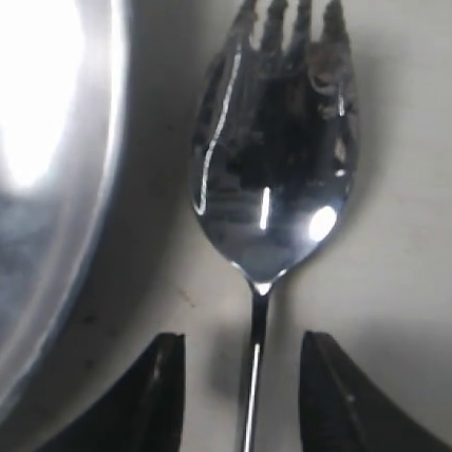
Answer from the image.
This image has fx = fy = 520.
- sideways + vertical offset from gripper axis to the silver spoon
I need it in millimetres.
- Right by 6 millimetres, then up by 48 millimetres
- How deep is the silver spoon relative to the fingertips, in the gripper's pointing direction (millimetres)?
- 6 millimetres
